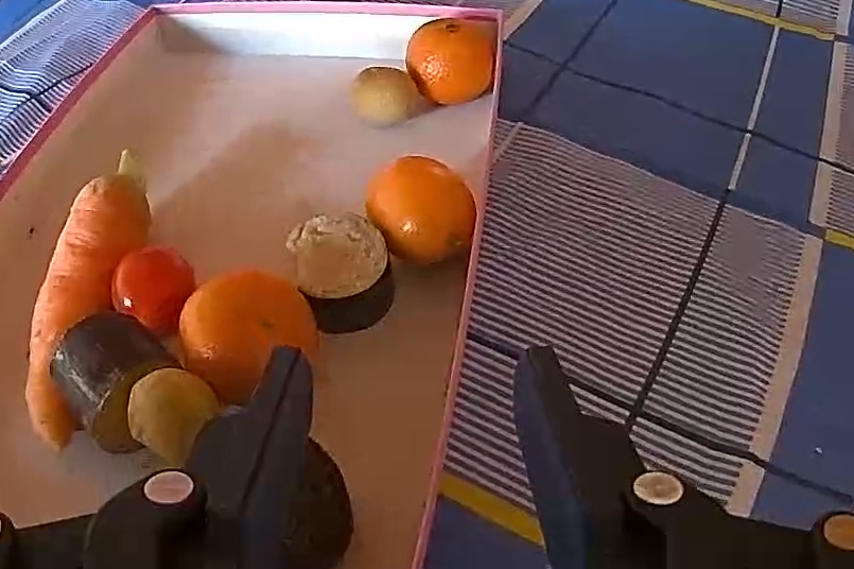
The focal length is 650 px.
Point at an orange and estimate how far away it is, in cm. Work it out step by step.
Location: (422, 207)
Edge pixels: (391, 162), (454, 255)
Size in the image = √((454 - 391)² + (255 - 162)²) = 112 px
Real size ≈ 3.8 cm
Depth = focal length × real size / size in the image = 650 × 3.8 / 112 = 22.1 cm
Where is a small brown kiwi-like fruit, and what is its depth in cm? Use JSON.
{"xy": [169, 409], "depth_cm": 15.1}
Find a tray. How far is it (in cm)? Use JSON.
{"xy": [240, 121], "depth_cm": 28.9}
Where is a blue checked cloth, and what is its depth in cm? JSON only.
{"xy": [817, 217], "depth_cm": 22.9}
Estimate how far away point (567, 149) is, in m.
0.265
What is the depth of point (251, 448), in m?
0.086
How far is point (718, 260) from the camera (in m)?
0.217
